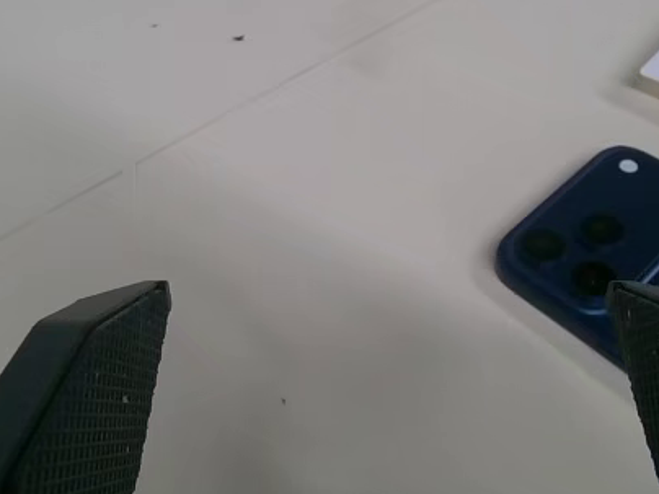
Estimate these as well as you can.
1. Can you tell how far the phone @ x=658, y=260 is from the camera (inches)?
7.5 in
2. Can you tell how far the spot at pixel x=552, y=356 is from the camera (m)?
0.180 m
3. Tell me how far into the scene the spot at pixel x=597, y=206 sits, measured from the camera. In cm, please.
20.6 cm
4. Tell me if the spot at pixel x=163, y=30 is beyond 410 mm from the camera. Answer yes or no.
no
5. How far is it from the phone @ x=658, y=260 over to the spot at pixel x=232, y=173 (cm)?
14.6 cm
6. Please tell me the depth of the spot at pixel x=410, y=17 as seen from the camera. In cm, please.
28.8 cm
